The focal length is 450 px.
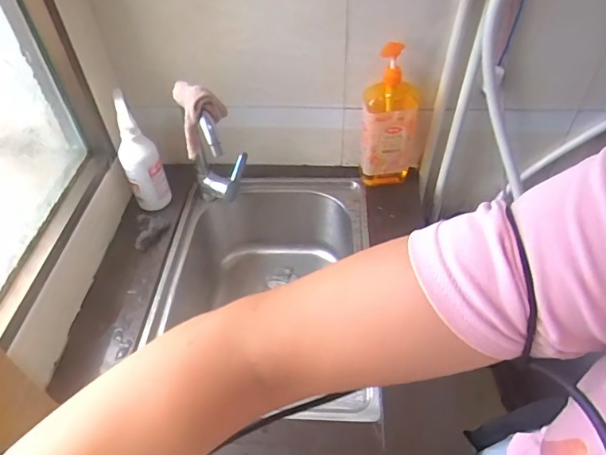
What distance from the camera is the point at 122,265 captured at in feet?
2.681

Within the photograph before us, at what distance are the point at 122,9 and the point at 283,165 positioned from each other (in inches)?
17.10

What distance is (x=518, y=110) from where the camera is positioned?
0.922 metres

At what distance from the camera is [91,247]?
85.7 centimetres

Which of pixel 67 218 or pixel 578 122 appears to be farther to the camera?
pixel 578 122

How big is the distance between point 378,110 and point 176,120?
423 millimetres

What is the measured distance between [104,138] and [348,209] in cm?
50.1

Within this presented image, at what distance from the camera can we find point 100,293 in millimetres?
785

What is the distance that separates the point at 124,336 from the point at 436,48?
76.9 cm

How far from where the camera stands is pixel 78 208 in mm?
818

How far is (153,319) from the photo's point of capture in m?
0.793

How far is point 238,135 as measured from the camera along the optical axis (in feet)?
3.217

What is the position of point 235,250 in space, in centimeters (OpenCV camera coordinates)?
(-16.2, 5.4, 107.5)

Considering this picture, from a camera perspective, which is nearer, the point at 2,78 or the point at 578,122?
the point at 2,78

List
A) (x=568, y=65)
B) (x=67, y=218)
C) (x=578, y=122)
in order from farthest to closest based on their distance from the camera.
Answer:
(x=578, y=122)
(x=568, y=65)
(x=67, y=218)

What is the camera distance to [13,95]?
0.818 m

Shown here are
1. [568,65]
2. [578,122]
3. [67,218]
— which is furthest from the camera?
[578,122]

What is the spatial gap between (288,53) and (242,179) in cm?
28.5

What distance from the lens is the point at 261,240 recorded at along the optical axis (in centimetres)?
108.6

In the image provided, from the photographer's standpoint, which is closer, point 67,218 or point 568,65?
point 67,218

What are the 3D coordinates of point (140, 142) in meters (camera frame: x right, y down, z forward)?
(-0.301, -0.157, 0.838)

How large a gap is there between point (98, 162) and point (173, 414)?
2.427 ft

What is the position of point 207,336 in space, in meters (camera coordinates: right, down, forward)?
(-0.049, 0.056, 0.232)
